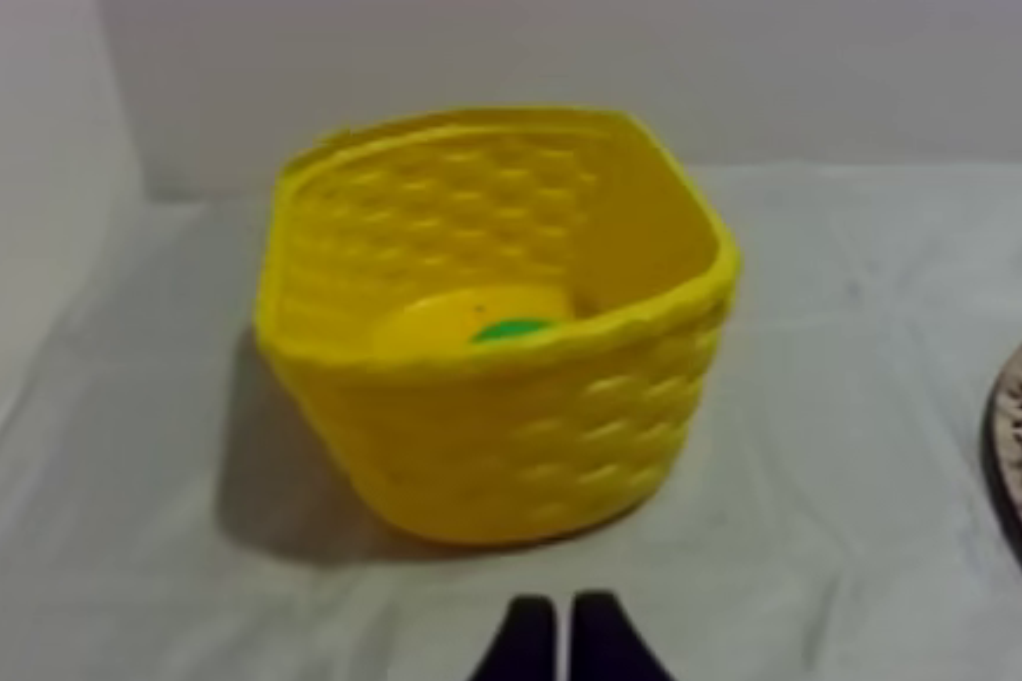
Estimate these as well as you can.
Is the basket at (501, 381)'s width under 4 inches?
No.

